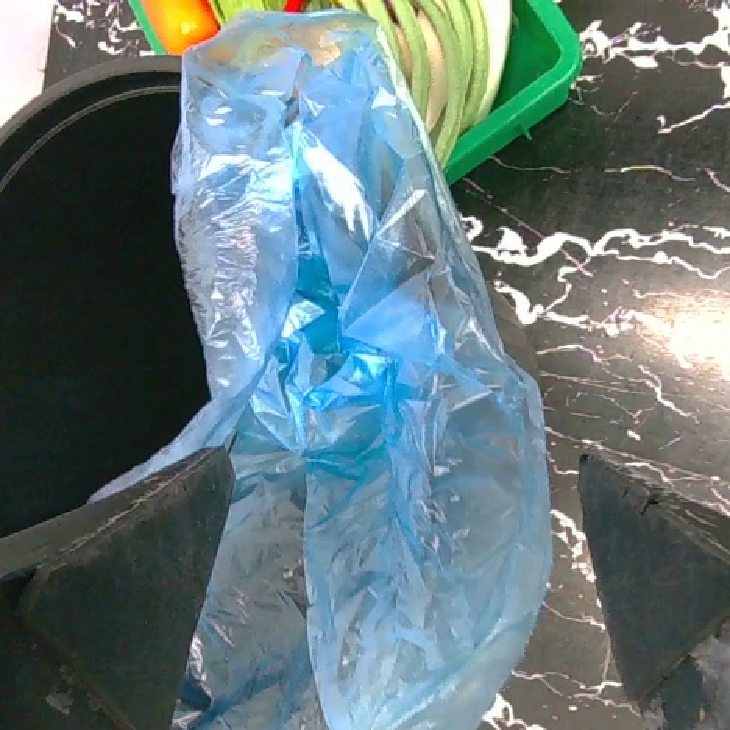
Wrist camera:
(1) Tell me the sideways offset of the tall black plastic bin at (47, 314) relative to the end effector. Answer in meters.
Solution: 0.167 m to the left
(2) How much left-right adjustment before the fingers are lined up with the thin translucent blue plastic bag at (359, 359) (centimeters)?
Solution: 1.2 cm to the left
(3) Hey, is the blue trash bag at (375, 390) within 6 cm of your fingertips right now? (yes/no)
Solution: Yes
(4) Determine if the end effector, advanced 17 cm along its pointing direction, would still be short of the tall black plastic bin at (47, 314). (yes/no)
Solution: No
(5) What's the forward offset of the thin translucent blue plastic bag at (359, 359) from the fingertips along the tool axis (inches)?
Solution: Around 1.2 in
